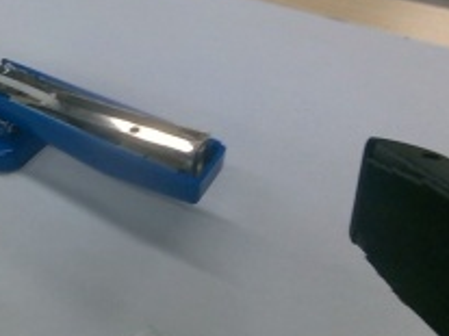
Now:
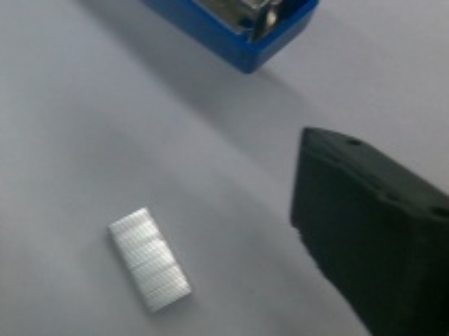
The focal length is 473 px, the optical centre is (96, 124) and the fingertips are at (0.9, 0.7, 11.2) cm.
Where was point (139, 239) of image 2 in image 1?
out of view
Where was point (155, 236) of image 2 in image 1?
out of view
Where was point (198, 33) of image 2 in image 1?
[149, 185]
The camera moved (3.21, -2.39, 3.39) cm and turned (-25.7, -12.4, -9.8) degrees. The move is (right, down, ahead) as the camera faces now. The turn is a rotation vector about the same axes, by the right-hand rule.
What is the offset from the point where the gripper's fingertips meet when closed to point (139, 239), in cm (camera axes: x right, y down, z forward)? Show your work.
In image 1: out of view, so can't triangulate
Depth ~ 12.7 cm
Right of the camera = (x - centre x) * depth / focal length = (139 - 96) * 12.7 / 473 = 1.2 cm
Down from the camera = (y - centre y) * depth / focal length = (239 - 124) * 12.7 / 473 = 3.1 cm
From the fingertips = (right, down, depth) - fingertips = (1.2, 3.1, 12.7) - (0.9, 0.7, 11.2) = (0.3, 2.4, 1.5) cm
Would closing now pinch that exact spot? no
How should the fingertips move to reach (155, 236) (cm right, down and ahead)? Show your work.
In image 1: out of view, so can't triangulate
Depth ~ 12.7 cm
Right of the camera = (x - centre x) * depth / focal length = (155 - 96) * 12.7 / 473 = 1.6 cm
Down from the camera = (y - centre y) * depth / focal length = (236 - 124) * 12.7 / 473 = 3.0 cm
From the fingertips = (right, down, depth) - fingertips = (1.6, 3.0, 12.7) - (0.9, 0.7, 11.2) = (0.7, 2.3, 1.5) cm
Would closing now pinch that exact spot? no
